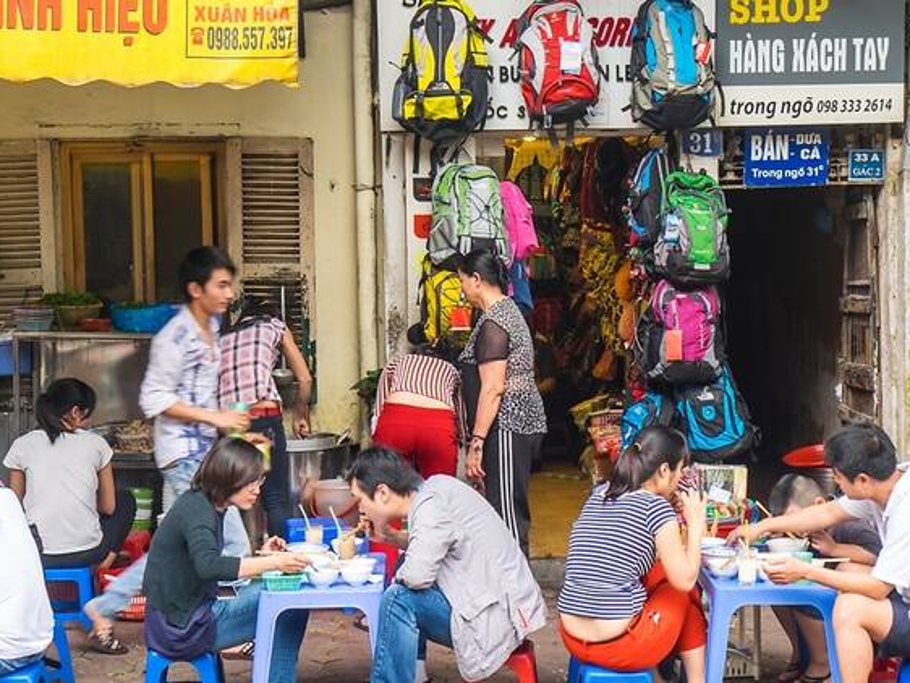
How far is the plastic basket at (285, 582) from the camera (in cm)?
587.1
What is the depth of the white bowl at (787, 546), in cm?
623.6
